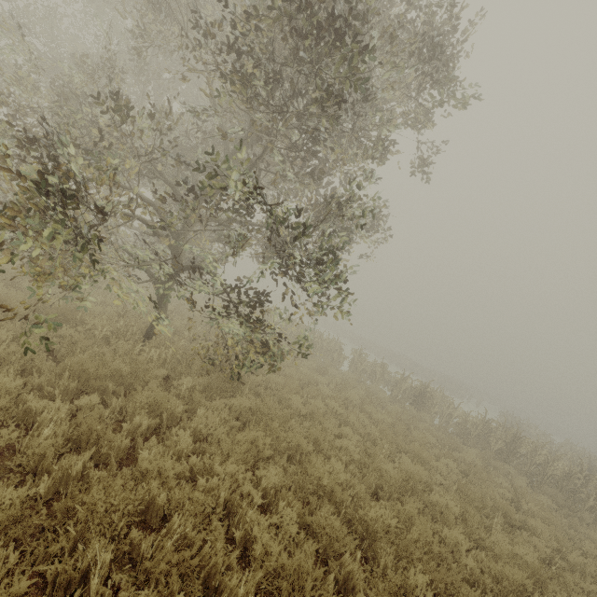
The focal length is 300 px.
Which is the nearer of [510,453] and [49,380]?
[49,380]

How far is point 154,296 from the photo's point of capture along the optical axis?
13227 mm

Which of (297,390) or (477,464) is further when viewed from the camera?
(477,464)

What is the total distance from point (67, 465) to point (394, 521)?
14.9 feet

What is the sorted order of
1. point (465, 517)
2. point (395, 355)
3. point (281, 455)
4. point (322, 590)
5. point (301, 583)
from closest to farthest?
point (301, 583) → point (322, 590) → point (281, 455) → point (465, 517) → point (395, 355)

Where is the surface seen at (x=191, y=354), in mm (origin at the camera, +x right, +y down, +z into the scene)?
(-2772, 1464, 7746)

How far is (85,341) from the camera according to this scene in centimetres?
575

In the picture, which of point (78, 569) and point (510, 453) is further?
point (510, 453)

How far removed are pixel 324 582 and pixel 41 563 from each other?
292cm

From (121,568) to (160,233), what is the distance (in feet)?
20.5

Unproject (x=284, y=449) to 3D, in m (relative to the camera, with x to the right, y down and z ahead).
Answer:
(-0.28, 2.92, 5.78)

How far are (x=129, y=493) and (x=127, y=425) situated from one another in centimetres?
172

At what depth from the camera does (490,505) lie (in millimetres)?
7375

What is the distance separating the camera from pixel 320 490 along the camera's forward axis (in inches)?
199

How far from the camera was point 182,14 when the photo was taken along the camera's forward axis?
6.75 meters

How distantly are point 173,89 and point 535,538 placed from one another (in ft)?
52.7

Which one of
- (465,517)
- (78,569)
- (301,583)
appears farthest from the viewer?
(465,517)

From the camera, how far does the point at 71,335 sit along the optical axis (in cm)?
678

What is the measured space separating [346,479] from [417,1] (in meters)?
9.90

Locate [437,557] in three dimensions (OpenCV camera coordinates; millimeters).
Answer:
(2264, 4231, 4879)

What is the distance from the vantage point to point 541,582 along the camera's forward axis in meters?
5.41

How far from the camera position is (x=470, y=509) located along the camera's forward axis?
19.6ft
